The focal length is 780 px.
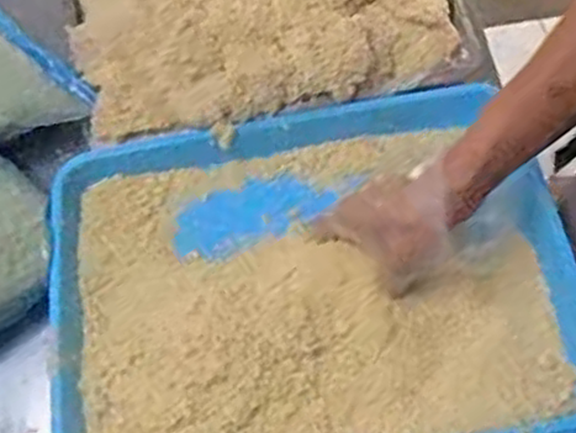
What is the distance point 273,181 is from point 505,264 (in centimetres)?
21.6

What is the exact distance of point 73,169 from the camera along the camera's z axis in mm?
684

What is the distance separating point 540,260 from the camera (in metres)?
0.629

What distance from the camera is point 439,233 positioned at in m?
0.550

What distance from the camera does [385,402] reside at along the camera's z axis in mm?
595

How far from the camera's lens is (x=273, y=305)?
61.5 centimetres

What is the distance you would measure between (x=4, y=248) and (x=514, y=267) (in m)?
0.408

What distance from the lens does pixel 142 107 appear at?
679 millimetres

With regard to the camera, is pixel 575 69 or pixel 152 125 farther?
pixel 152 125

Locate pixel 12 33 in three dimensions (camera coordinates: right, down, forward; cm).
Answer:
(-24.4, -16.3, 69.8)

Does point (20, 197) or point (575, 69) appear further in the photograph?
point (20, 197)

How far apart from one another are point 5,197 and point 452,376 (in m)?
0.387

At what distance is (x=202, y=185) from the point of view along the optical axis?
0.709m

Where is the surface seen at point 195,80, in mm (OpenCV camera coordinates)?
(-80, -118, 676)

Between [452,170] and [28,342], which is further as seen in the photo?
[28,342]

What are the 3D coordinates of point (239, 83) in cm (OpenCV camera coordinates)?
(-4.1, -11.5, 66.9)

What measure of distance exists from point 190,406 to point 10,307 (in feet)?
0.546

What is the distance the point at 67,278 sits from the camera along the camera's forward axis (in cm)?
63.4

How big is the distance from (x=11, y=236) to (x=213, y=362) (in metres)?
0.194

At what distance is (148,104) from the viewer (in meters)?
0.678

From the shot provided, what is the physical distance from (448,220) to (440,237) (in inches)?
0.52
